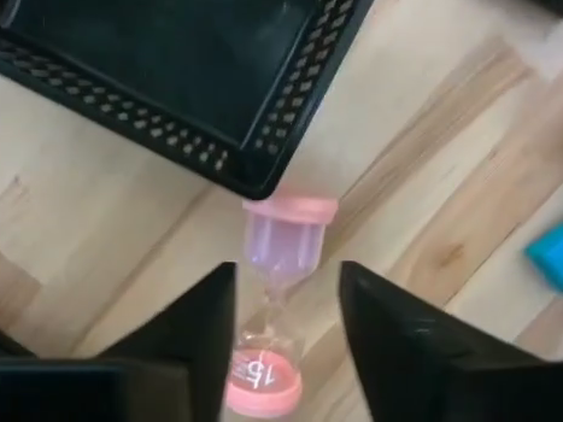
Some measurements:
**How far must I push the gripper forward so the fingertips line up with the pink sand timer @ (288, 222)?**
Still 5.5 cm.

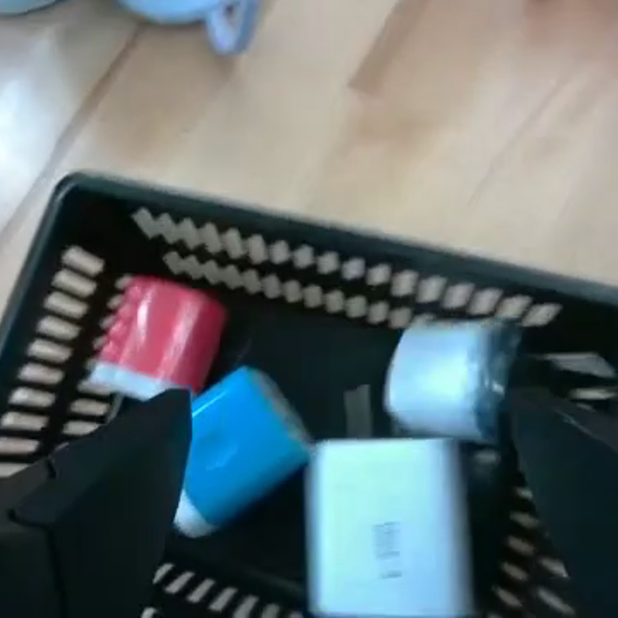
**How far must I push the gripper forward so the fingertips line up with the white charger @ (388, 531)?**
Still 1.5 cm.

